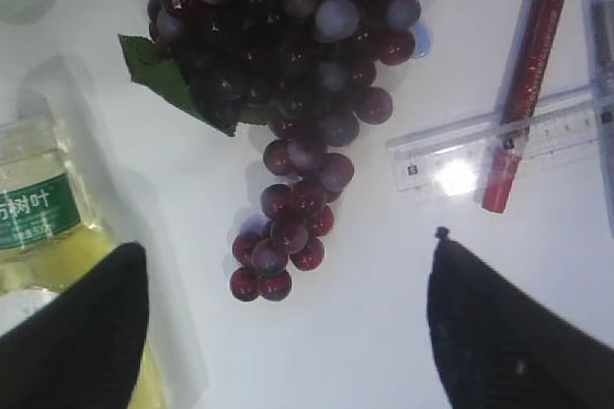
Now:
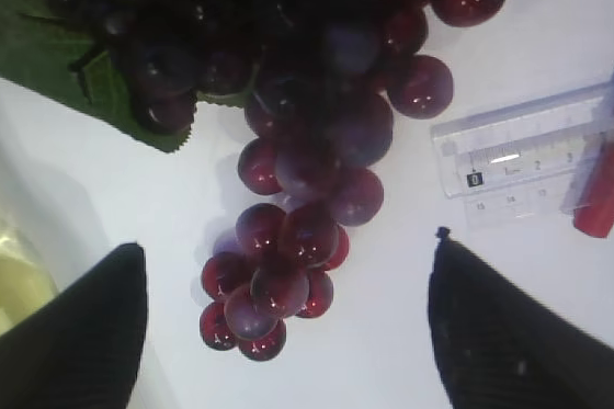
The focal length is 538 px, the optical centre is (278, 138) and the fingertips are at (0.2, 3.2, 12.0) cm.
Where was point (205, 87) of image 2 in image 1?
[249, 99]
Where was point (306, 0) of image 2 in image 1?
[307, 50]
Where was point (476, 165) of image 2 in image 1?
[412, 160]
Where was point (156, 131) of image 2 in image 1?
[220, 122]
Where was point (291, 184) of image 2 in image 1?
[297, 159]
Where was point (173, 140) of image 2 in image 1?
[228, 130]
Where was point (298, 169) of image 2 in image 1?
[302, 147]
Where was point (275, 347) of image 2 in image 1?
[284, 291]
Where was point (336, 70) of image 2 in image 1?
[323, 91]
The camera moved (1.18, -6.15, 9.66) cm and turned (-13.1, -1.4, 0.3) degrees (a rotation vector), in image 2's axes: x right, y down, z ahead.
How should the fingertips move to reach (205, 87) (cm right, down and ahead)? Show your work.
Match in image 1: (249, 99)
Lens distortion: small
With the camera's turn undone = (249, 99) rotated by (13.1, 1.4, -0.3) degrees = (261, -29)
Parallax in y = -29 − 87 = -116 px
Pixels from centre = -29 − 138 = -167 px
Depth = (focal length × move down − pixels from centre × move ahead) ÷ parallax = (538 × (-6.15) − (-167) × 9.66) ÷ (-116) = (-3308.7 − (-1613.22)) ÷ (-116) = -1695.48 ÷ (-116) = 14.6 cm
Right of the camera = (x − centre x) × depth ÷ focal length = (205 − 278) × 14.6 ÷ 538 = -2.0 cm
Down from the camera = (y − centre y) × depth ÷ focal length = (87 − 138) × 14.6 ÷ 538 = -1.4 cm
Offset = (right, down, depth) − fingertips = (-2.0, -1.4, 14.6) − (0.2, 3.2, 12.0) = (-2.2, -4.6, 2.6) cm
Between the fingers? no
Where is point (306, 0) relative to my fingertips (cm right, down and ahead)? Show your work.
Match in image 1: (307, 50)
Lens distortion: small
With the camera's turn undone = (307, 50) rotated by (13.1, 1.4, -0.3) degrees = (322, -84)
Parallax in y = -84 − 0 = -84 px
Pixels from centre = -84 − 138 = -222 px
Depth = (focal length × move down − pixels from centre × move ahead) ÷ parallax = (538 × (-6.15) − (-222) × 9.66) ÷ (-84) = (-3308.7 − (-2144.52)) ÷ (-84) = -1164.18 ÷ (-84) = 13.9 cm
Right of the camera = (x − centre x) × depth ÷ focal length = (306 − 278) × 13.9 ÷ 538 = 0.7 cm
Down from the camera = (y − centre y) × depth ÷ focal length = (0 − 138) × 13.9 ÷ 538 = -3.6 cm
Offset = (right, down, depth) − fingertips = (0.7, -3.6, 13.9) − (0.2, 3.2, 12.0) = (0.5, -6.8, 1.9) cm
Between the fingers? no
